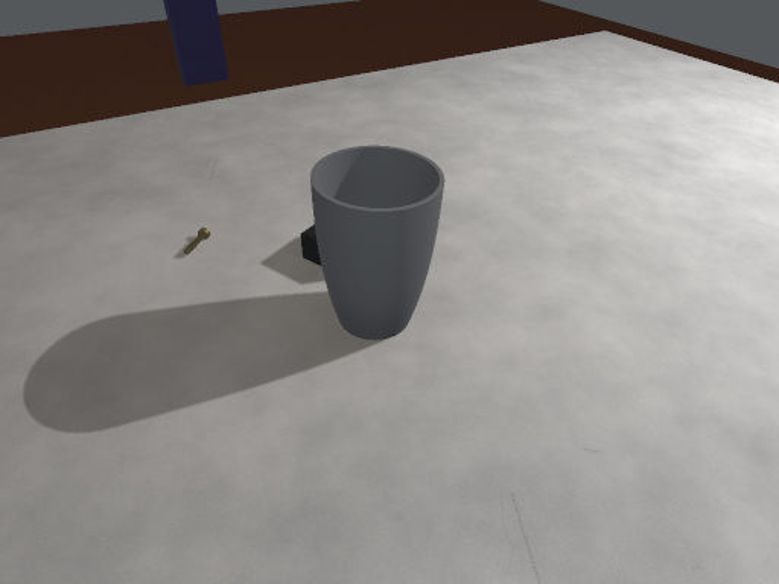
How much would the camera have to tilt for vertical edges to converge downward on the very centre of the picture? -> 48°
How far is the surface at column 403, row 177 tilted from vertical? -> 1°
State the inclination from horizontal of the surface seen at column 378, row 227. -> 90°
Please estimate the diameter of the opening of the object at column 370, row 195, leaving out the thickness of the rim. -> 57 mm
